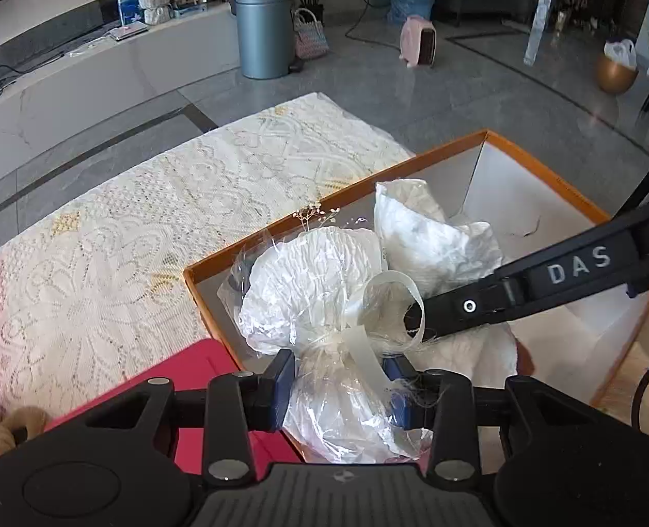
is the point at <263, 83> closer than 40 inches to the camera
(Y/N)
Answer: N
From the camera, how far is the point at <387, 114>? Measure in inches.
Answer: 51.0 inches
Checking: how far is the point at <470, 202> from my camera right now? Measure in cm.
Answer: 37.9 centimeters
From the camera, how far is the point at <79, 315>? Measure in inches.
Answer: 12.0 inches
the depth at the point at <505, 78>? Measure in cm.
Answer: 158.1 centimeters
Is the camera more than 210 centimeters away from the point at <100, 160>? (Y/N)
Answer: N
